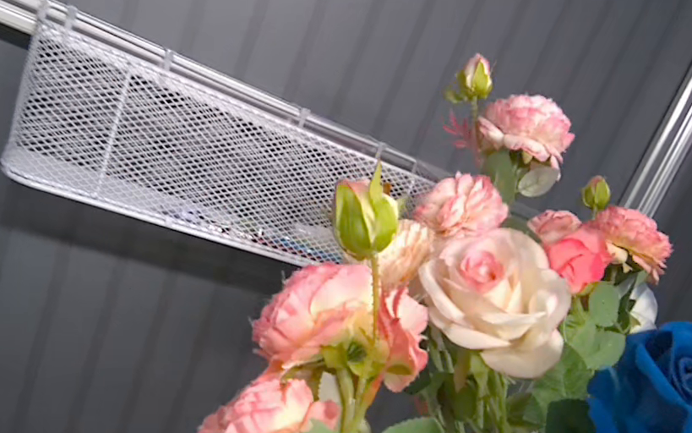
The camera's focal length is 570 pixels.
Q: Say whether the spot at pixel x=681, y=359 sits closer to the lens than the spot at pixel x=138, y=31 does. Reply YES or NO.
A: YES
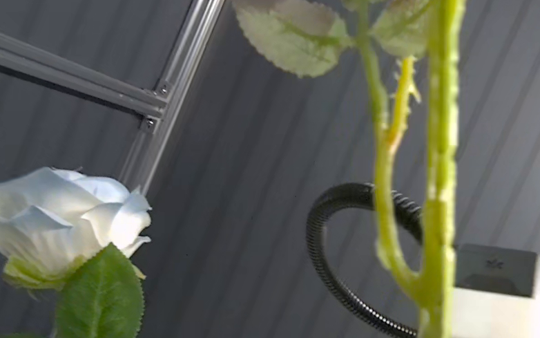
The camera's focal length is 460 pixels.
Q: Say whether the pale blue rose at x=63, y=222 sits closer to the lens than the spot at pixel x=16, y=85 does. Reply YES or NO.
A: YES
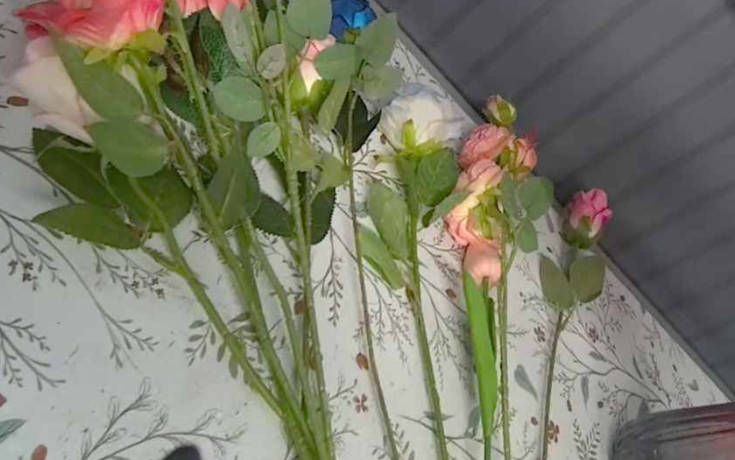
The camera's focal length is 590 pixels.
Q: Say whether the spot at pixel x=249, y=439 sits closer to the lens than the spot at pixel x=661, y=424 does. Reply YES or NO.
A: YES
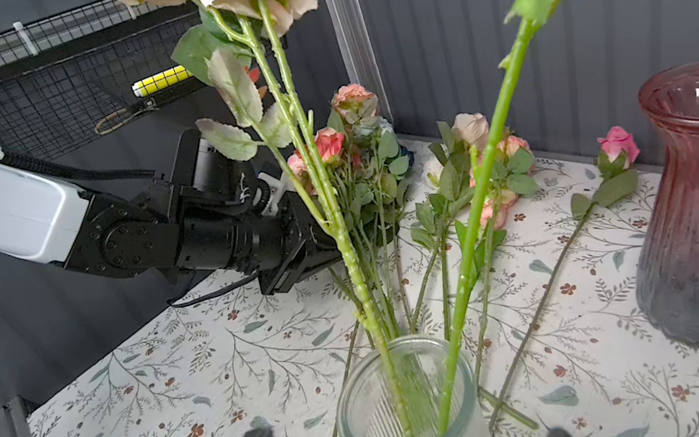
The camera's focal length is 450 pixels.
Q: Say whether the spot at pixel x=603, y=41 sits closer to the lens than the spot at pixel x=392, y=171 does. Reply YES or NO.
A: YES
